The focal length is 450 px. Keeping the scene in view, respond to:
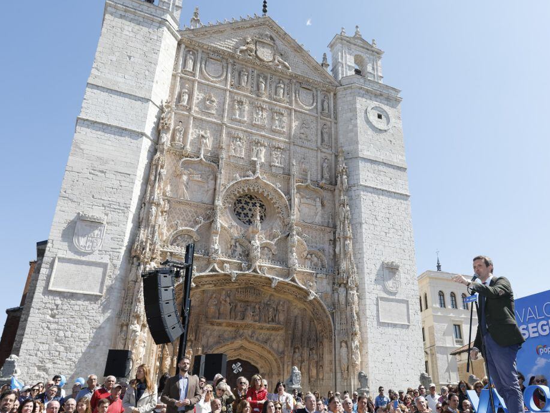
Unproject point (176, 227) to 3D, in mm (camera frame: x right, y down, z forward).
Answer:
(-3023, 640, 14036)

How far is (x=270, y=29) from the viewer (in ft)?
61.4

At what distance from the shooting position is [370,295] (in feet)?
49.3

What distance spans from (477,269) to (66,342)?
1057 cm

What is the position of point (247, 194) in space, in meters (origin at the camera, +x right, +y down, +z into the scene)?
(-0.95, -0.42, 15.65)

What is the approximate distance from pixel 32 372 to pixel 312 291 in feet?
26.0

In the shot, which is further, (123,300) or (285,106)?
(285,106)

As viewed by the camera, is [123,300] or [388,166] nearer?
[123,300]

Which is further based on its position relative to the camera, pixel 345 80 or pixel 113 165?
pixel 345 80

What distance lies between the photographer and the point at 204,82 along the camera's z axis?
16.5m

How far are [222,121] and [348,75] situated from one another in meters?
6.31

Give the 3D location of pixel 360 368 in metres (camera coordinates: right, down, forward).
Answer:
(2.61, 4.96, 13.92)

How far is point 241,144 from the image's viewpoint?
52.9 ft

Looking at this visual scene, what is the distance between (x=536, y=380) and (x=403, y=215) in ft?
32.3

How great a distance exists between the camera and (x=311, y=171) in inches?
666

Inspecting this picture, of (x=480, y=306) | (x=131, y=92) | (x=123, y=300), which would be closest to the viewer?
(x=480, y=306)

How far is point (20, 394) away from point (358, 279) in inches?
406

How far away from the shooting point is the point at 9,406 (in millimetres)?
5419

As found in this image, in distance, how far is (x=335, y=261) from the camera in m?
15.6

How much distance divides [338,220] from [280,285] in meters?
3.25

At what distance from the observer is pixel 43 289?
461 inches

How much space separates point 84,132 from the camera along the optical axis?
44.4ft

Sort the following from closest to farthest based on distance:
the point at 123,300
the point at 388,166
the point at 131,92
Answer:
the point at 123,300
the point at 131,92
the point at 388,166
